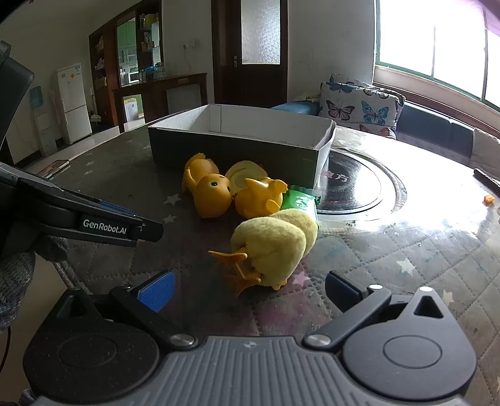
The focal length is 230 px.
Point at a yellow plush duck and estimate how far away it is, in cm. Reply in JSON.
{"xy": [268, 247], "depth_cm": 15.3}
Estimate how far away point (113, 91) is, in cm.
202.0
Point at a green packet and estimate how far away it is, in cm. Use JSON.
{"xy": [294, 199], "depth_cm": 23.7}
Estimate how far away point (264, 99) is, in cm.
224.1
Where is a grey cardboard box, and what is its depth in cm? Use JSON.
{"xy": [188, 136], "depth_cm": 31.2}
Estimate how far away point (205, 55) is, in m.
2.074
